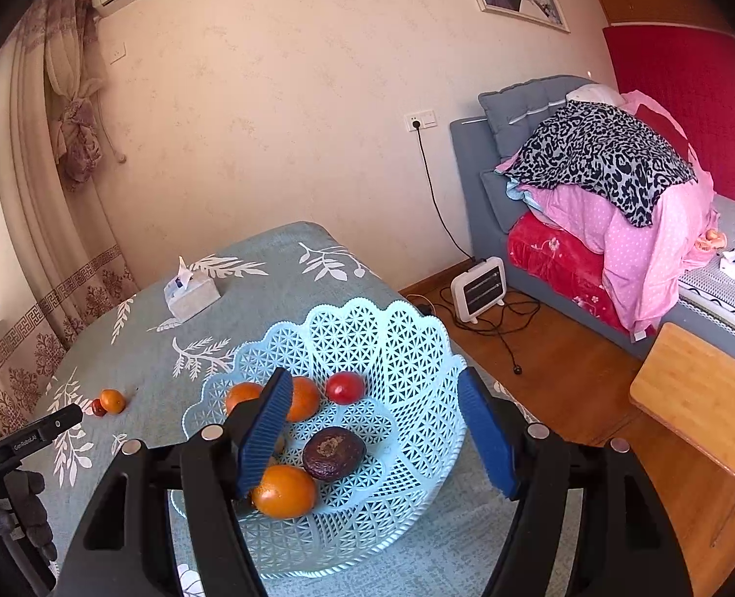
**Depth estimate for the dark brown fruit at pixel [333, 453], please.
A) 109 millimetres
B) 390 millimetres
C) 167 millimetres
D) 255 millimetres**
C) 167 millimetres

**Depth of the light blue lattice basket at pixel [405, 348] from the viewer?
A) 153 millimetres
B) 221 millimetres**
B) 221 millimetres

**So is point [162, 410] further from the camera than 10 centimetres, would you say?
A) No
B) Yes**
B) Yes

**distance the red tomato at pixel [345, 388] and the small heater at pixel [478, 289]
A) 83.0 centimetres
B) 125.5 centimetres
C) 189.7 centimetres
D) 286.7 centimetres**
B) 125.5 centimetres

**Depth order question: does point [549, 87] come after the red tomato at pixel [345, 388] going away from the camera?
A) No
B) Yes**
B) Yes

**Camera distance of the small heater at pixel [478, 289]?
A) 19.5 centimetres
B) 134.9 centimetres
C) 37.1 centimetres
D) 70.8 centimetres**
B) 134.9 centimetres

